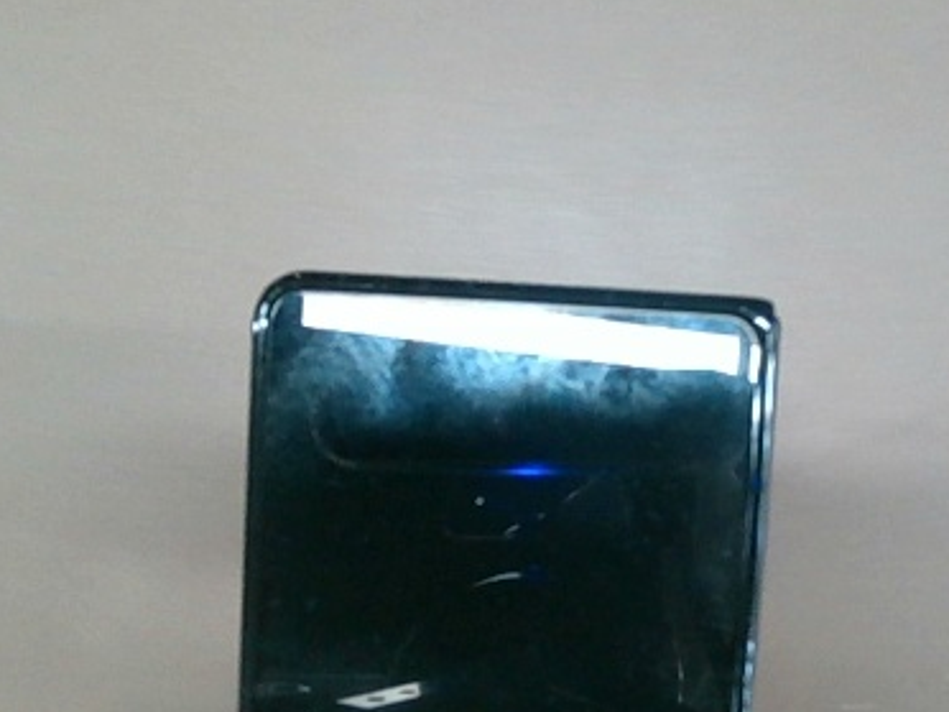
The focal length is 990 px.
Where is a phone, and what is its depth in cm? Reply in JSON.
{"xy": [506, 478], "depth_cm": 13.3}
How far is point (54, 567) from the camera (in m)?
0.239
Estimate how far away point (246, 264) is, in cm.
23.0
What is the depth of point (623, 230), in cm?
22.7
